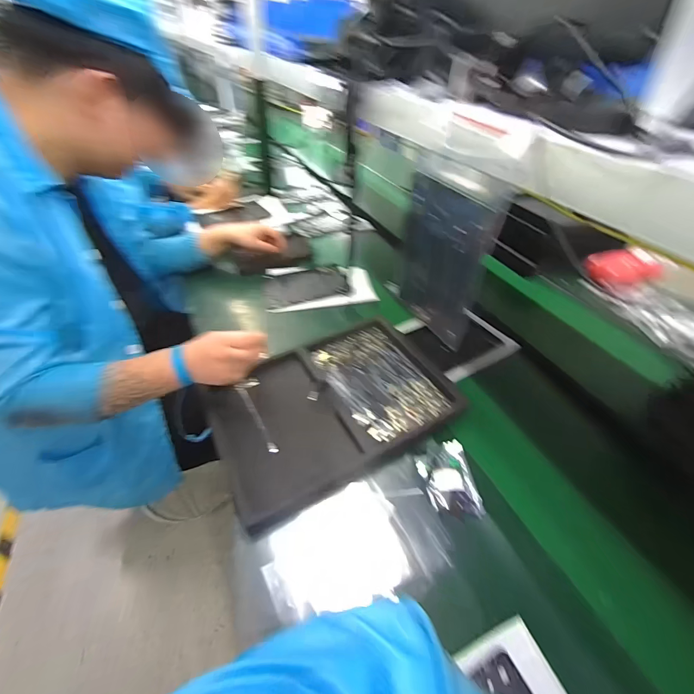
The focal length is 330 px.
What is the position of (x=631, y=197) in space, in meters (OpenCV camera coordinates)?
(0.246, -0.129, 0.282)

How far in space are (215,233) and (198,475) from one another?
803mm

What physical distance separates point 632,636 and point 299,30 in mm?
1522

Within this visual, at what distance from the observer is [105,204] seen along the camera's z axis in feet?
2.471

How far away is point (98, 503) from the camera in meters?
0.757

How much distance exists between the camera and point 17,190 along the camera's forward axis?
0.482m

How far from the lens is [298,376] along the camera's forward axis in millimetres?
655

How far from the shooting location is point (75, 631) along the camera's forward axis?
88.4 centimetres

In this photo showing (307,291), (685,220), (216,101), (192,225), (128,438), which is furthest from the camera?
(216,101)

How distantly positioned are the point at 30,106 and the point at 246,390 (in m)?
0.566

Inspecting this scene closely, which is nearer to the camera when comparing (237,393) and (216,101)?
(237,393)

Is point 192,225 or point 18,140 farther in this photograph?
point 192,225

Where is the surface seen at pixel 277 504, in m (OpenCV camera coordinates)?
(-0.104, 0.235, 0.487)

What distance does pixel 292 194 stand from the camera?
51.50 inches

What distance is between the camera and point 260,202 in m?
1.166

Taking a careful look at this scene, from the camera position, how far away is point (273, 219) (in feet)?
3.569

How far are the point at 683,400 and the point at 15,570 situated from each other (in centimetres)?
170.5

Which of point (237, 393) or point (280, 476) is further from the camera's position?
point (237, 393)

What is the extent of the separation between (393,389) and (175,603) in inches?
38.31

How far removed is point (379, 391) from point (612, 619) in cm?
43.9

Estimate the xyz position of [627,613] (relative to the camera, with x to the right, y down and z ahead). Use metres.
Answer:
(0.359, 0.341, 0.416)

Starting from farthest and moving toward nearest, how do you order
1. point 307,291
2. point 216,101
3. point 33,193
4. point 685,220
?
point 216,101 → point 307,291 → point 33,193 → point 685,220

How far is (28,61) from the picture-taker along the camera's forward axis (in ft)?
1.619
